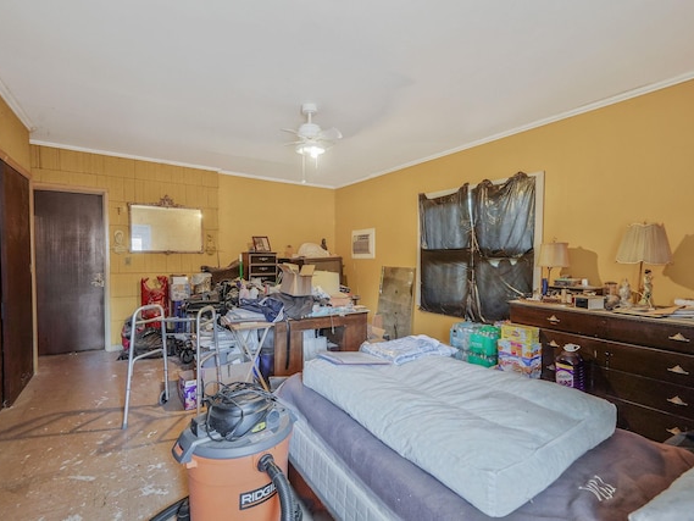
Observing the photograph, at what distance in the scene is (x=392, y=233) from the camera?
538 centimetres

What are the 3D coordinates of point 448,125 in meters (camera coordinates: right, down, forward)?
(1.05, -1.40, 3.56)

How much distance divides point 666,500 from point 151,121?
4361 mm

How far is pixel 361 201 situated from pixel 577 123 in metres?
3.44

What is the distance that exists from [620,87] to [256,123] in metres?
3.23

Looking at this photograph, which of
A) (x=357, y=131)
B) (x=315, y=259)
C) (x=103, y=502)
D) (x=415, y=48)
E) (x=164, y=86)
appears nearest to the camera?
(x=103, y=502)

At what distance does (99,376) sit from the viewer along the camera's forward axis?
12.4 ft

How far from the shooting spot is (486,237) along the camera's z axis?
3941 millimetres

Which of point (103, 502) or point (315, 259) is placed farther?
point (315, 259)

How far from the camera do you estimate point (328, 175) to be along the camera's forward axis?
5815 millimetres

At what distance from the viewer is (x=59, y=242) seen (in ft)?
14.9

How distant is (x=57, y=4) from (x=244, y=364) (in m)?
2.64

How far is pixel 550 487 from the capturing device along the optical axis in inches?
42.4

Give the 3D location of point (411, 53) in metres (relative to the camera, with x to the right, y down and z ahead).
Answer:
(0.43, -1.39, 2.30)

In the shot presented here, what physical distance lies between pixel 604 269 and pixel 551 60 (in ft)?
5.91

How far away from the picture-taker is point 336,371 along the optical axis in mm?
1807

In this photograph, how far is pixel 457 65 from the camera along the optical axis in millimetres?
2446

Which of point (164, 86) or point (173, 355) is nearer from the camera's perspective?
point (164, 86)

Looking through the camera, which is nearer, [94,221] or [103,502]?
[103,502]

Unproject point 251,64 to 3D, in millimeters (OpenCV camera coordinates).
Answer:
(-673, -1393, 2461)

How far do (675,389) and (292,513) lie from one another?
247 cm

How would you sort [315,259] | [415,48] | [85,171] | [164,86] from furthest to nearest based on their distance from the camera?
[315,259] > [85,171] > [164,86] > [415,48]

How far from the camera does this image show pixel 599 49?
7.34 ft
